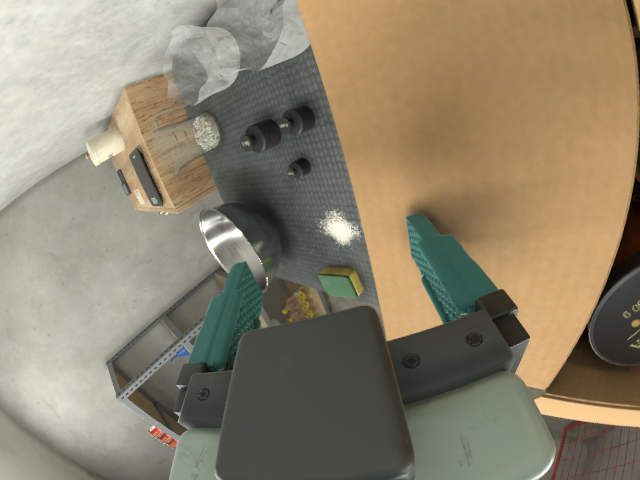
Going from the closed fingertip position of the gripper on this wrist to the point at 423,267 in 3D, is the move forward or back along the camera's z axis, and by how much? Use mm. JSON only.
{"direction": "back", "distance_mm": 26}

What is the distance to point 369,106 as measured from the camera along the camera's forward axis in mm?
127

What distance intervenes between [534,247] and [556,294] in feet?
0.12

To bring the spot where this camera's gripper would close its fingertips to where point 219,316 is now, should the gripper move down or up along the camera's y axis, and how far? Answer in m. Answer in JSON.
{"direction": "down", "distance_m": 0.024}

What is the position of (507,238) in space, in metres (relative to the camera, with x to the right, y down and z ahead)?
(0.098, -0.001, 0.119)

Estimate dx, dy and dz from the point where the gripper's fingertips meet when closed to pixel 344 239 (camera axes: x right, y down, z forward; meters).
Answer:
(0.045, -0.012, 0.401)

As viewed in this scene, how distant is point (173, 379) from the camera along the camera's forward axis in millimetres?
1578

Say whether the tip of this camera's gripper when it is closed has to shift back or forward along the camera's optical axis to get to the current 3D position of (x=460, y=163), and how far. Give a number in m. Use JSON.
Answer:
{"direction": "back", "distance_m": 0.042}

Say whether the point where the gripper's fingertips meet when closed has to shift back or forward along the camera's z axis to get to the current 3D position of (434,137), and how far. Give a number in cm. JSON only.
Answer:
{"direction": "back", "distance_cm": 4.1}

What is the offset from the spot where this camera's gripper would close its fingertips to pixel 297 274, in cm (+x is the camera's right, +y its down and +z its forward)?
(-7.0, 8.7, 60.6)

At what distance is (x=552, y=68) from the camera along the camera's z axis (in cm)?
6.3

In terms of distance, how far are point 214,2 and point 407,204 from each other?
562mm

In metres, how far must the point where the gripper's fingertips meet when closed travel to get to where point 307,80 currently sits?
0.36

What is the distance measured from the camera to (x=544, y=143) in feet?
0.27

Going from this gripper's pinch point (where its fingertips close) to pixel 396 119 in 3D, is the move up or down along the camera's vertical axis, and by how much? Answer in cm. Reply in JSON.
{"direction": "up", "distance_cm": 7.1}

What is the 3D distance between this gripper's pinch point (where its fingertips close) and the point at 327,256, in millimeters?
472

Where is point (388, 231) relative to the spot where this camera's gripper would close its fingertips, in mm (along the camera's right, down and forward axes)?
(37, -16, 10)

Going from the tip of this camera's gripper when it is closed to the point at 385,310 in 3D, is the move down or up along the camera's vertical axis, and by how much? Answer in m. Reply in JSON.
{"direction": "down", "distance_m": 0.048}

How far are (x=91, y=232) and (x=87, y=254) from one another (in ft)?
0.42

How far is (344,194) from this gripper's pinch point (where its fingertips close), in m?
0.35
